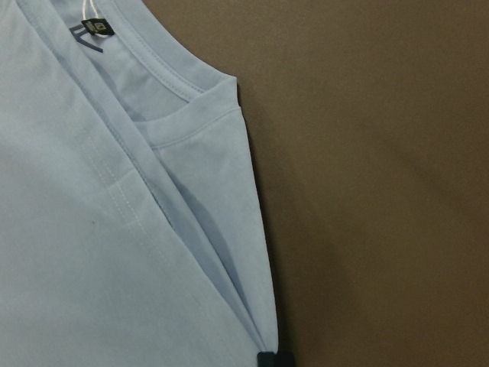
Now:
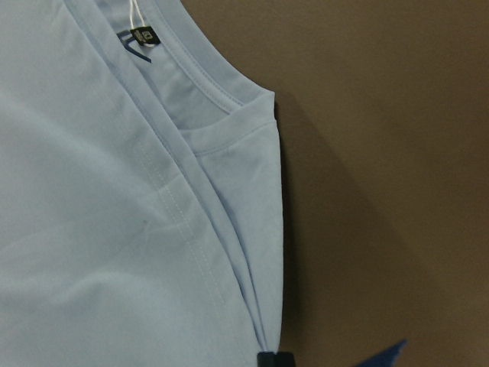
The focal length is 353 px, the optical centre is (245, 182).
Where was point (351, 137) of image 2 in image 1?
[447, 235]
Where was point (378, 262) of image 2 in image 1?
out of view
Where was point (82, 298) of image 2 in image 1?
out of view
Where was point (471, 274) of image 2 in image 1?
out of view
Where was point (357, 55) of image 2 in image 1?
[441, 134]
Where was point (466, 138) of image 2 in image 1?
out of view
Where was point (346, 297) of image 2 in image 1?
out of view
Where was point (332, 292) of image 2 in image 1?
out of view
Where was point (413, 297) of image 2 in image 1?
out of view
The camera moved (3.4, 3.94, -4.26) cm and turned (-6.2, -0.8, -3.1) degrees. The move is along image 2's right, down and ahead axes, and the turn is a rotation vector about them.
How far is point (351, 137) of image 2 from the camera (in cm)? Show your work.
Match in image 1: (447, 235)
Lens distortion: small
Corrected for the turn = (447, 235) rotated by (6.2, 0.8, 3.1) degrees = (449, 208)
Shift in x = 449 - 351 = 98 px
Pixels from centre = 449 - 245 = 204 px
Depth = (focal length · move right - pixels from centre · move ahead) / shift = (353 · 3.4 - 204 · (-4.26)) / 98 = (1200.2 - (-869.04)) / 98 = 2069.24 / 98 = 21.1 cm
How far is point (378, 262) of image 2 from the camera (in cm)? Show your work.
Match in image 1: out of view, so can't triangulate
Depth ≈ 20.6 cm
